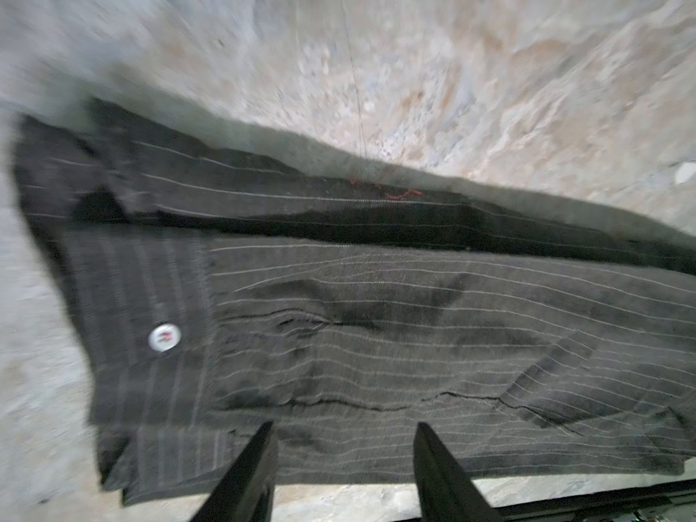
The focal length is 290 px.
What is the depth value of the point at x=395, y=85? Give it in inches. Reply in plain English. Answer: The range from the camera to the point at x=395, y=85 is 5.7 inches.
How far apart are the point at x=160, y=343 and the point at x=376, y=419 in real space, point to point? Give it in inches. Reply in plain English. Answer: A straight line from the point at x=160, y=343 to the point at x=376, y=419 would be 6.6 inches long.
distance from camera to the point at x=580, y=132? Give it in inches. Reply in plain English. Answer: The depth of the point at x=580, y=132 is 6.9 inches.
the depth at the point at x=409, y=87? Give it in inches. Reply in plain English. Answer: The depth at the point at x=409, y=87 is 5.8 inches.
